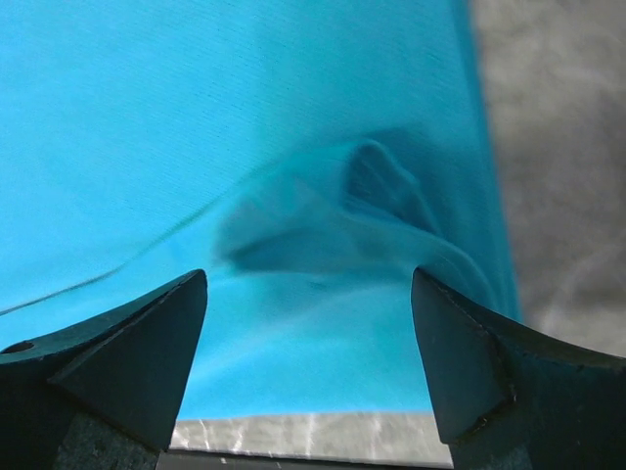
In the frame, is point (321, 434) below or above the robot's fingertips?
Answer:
below
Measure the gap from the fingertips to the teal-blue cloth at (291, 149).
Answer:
0.050 meters
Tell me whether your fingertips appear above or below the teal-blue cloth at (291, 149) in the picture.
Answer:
below
